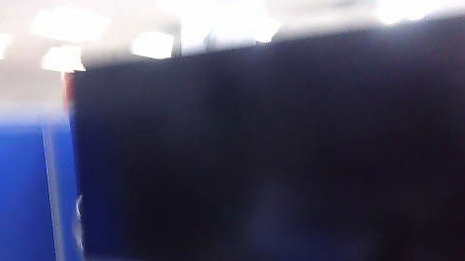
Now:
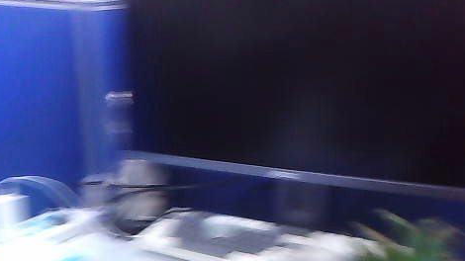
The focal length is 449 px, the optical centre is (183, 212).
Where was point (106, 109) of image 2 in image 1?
[75, 216]
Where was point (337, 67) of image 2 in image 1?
[278, 193]
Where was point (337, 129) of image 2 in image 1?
[283, 247]
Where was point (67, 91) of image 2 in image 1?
[35, 200]
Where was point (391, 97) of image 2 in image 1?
[327, 221]
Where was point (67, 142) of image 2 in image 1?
[34, 249]
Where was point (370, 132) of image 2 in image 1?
[312, 252]
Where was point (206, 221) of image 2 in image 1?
out of view
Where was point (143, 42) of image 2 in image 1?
[103, 164]
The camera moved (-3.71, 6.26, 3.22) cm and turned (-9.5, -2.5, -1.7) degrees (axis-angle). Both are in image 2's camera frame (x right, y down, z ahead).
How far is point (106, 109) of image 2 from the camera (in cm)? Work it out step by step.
Match in image 1: (75, 216)
Lens distortion: small
With the camera's turn undone = (75, 216) rotated by (9.5, 2.5, 1.7) degrees = (95, 138)
Disparity in y = 138 - 109 = 29 px
Pixels from centre = 138 - 212 = -74 px
Depth = (focal length * move down - pixels from centre * move ahead) / disparity = (449 * 6.26 - (-74) * 3.22) / 29 = (2810.74 - (-238.28)) / 29 = 3049.02 / 29 = 105.1 cm
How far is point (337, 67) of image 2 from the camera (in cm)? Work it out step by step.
Match in image 1: (278, 193)
Lens distortion: small
With the camera's turn undone = (278, 193) rotated by (9.5, 2.5, 1.7) degrees = (303, 120)
Disparity in y = 120 - 67 = 53 px
Pixels from centre = 120 - 212 = -92 px
Depth = (focal length * move down - pixels from centre * move ahead) / disparity = (449 * 6.26 - (-92) * 3.22) / 53 = (2810.74 - (-296.24)) / 53 = 3106.98 / 53 = 58.6 cm
